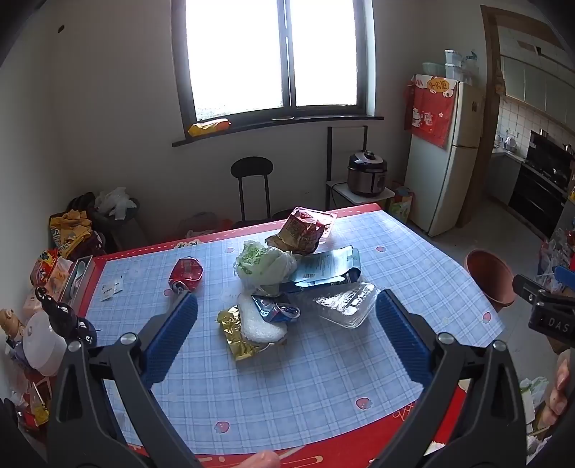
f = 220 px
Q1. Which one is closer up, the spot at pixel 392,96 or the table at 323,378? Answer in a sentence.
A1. The table at 323,378 sits closer.

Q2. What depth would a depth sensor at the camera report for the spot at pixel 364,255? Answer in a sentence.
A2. Its depth is about 59 cm.

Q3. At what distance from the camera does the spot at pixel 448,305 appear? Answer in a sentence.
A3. The camera is 42 cm from the spot at pixel 448,305.

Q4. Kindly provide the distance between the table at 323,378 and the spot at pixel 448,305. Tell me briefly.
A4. Best guess: 35 cm.

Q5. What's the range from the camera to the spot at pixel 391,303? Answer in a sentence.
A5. It's 10 cm away.

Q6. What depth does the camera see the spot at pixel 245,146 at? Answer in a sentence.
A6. The depth is 129 cm.

